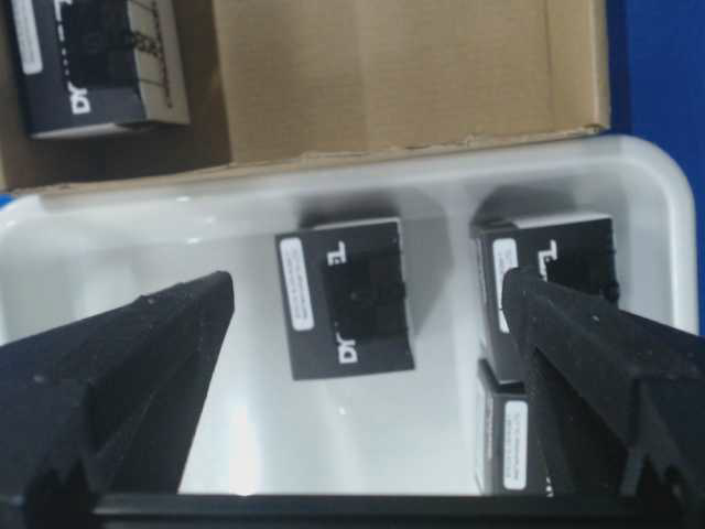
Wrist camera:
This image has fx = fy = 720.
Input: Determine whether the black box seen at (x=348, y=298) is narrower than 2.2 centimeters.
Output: No.
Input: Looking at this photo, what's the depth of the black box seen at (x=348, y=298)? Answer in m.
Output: 0.265 meters.
